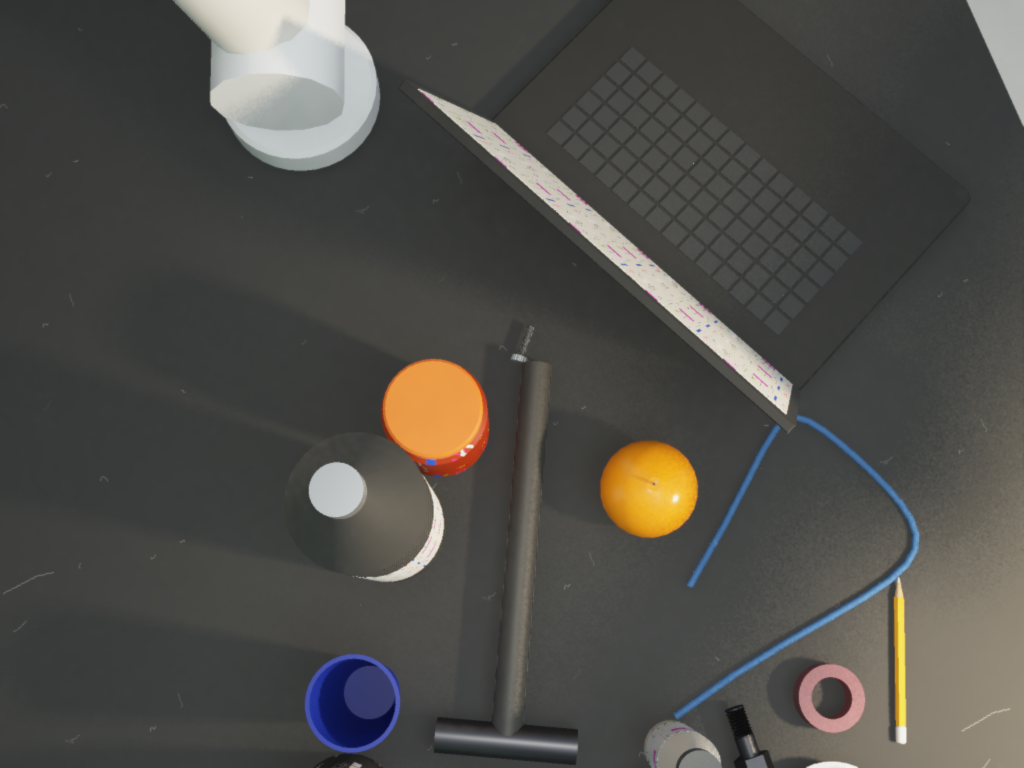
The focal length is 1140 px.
Of the bolt seen at (x=746, y=741) and the spot at pixel (x=541, y=19), which lies nearer to the camera? -> bolt seen at (x=746, y=741)
Of the spot at pixel (x=377, y=521) and the pencil seen at (x=899, y=665), which lies nearer to the camera? -> spot at pixel (x=377, y=521)
How far apart are the bolt seen at (x=746, y=741) and the pencil seen at (x=899, y=665) in real space, point to point in m? -> 0.139
How far away does the spot at pixel (x=509, y=448) sit from the point where this was shot in m? -> 0.943
In three-dimensional space, how far apart are the spot at pixel (x=541, y=19) and the spot at pixel (x=436, y=296) in m? -> 0.272
